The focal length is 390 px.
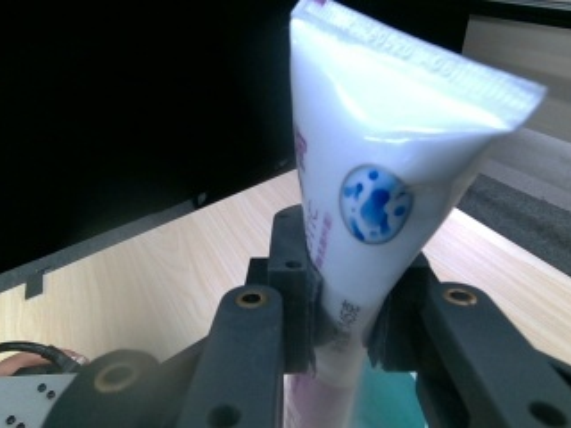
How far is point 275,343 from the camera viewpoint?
6.2cm

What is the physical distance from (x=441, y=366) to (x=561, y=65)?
152.6 centimetres

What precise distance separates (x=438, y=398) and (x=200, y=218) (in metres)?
0.53

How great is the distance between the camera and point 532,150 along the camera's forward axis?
1589 mm

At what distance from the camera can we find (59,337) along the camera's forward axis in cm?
44.3

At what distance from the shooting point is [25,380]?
0.810ft

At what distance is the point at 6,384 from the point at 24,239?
53.5cm

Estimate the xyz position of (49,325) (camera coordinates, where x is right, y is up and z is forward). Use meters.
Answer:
(-0.278, -0.131, 0.461)

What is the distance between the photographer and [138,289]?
484mm

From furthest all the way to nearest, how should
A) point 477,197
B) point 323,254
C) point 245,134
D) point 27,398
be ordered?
point 477,197, point 245,134, point 27,398, point 323,254

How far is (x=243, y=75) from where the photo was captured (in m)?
0.76

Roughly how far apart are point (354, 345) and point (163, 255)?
475 millimetres

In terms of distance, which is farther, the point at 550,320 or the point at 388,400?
the point at 550,320

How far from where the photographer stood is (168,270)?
50.4 centimetres

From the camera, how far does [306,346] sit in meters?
0.08

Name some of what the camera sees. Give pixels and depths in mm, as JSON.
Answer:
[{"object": "teal cup", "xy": [388, 393], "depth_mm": 285}, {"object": "tube", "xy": [366, 214], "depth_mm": 61}]

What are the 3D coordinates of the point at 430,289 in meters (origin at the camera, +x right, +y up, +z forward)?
(0.029, -0.015, 0.076)

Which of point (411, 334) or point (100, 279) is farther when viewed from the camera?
point (100, 279)
